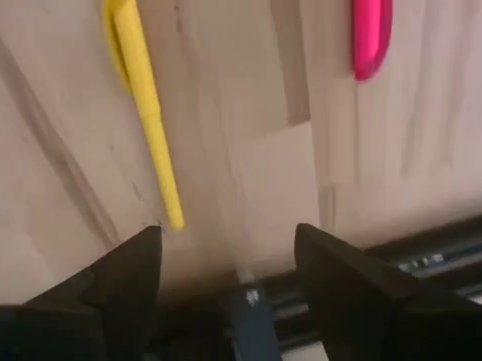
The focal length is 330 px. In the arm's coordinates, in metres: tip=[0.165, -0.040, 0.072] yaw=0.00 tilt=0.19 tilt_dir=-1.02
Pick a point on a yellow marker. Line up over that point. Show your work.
Yellow marker: at (145, 100)
Spot straight below the gripper: (203, 139)
Gap right in the picture ~ -0.030 m
Gap up in the picture ~ 0.025 m
Picture right, in the arm's axes = (cos(yaw), sin(yaw)) = (cos(0.00), sin(0.00)) = (1.000, 0.000)
Picture up, in the arm's axes = (-sin(yaw), cos(yaw)) = (0.000, 1.000)
Move = gap right * picture right + gap up * picture up = -0.030 * (1.000, 0.000) + 0.025 * (0.000, 1.000) = (-0.030, 0.025) m
Target = tip + move = (0.165, -0.040) + (-0.030, 0.025) = (0.135, -0.015) m
Distance to move = sqrt((-0.030)**2 + 0.025**2) = 0.039 m
Lined up already (within 0.02 m)? 0.039 >= 0.02, so no
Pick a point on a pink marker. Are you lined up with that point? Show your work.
Pink marker: at (371, 35)
Spot straight below the gripper: (203, 139)
Gap right in the picture ~ 0.080 m
Gap up in the picture ~ 0.054 m
Picture right, in the arm's axes = (cos(yaw), sin(yaw)) = (cos(0.00), sin(0.00)) = (1.000, 0.000)
Picture up, in the arm's axes = (-sin(yaw), cos(yaw)) = (0.000, 1.000)
Move = gap right * picture right + gap up * picture up = 0.080 * (1.000, 0.000) + 0.054 * (0.000, 1.000) = (0.080, 0.054) m
Target = tip + move = (0.165, -0.040) + (0.080, 0.054) = (0.245, 0.014) m
Distance to move = sqrt(0.080**2 + 0.054**2) = 0.097 m
Lined up (within 0.02 m)? 0.097 >= 0.02, so no
